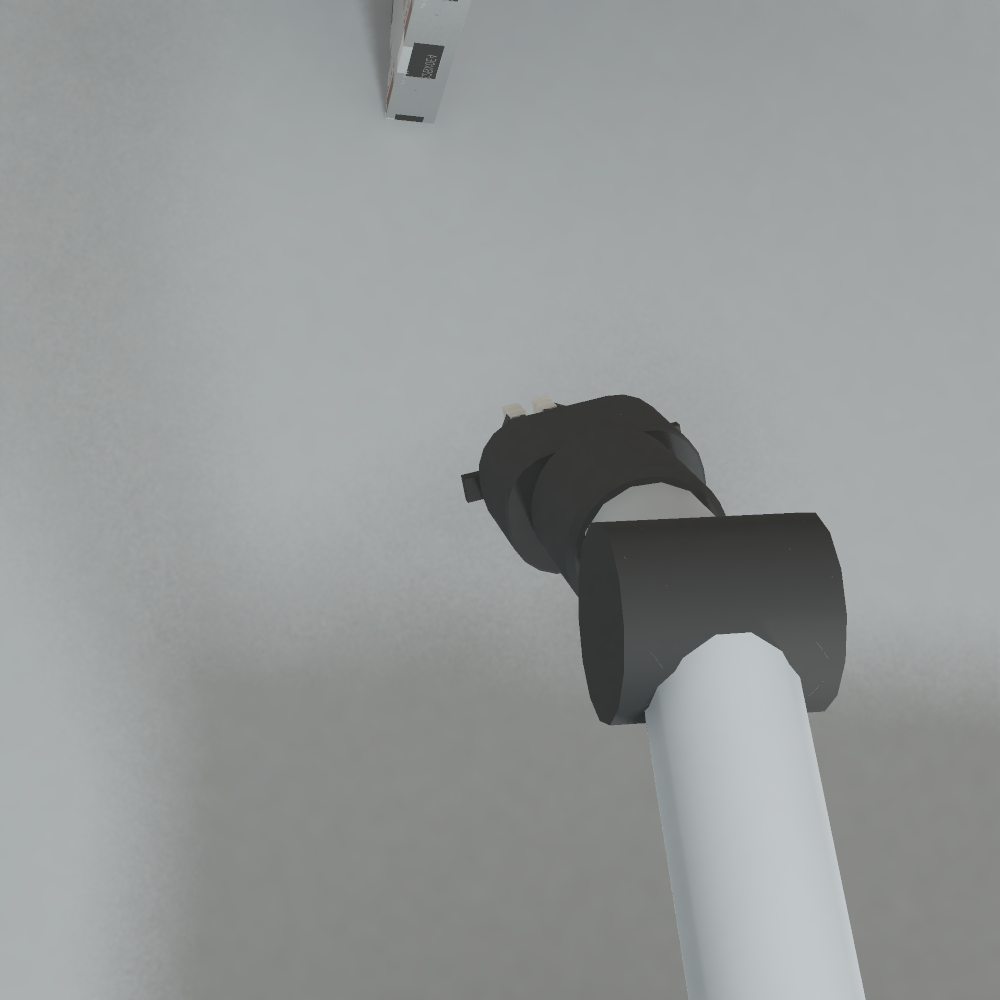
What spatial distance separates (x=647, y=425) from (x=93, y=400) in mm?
1340

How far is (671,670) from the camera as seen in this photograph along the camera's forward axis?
0.670 m

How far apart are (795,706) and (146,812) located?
1.412m

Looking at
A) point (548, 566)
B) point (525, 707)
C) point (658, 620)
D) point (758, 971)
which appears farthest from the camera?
point (525, 707)

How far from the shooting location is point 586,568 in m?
0.716

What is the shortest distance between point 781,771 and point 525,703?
4.705 feet

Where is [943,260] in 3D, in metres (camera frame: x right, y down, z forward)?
(0.488, -0.263, 2.267)

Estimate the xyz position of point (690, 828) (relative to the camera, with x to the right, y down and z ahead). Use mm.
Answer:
(59, 102, 643)

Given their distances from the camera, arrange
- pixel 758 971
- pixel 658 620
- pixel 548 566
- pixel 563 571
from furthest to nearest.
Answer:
pixel 548 566
pixel 563 571
pixel 658 620
pixel 758 971

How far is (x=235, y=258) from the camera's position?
2.139 m

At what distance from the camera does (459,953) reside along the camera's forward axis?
200.3 centimetres

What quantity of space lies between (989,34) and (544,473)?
5.605 ft

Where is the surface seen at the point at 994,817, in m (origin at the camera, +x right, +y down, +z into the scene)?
(0.509, 0.327, 2.122)

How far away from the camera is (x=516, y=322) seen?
2171 millimetres

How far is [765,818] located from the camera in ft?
2.082

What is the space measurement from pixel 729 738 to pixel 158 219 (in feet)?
5.211

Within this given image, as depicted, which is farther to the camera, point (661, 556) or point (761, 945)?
point (661, 556)

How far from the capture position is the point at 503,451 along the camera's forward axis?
2.765ft

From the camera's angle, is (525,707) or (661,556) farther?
(525,707)

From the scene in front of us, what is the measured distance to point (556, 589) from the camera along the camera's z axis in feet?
6.913

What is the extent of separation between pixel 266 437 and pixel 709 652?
4.811 ft

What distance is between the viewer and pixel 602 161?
223.1 cm

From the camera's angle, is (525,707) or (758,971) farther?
(525,707)
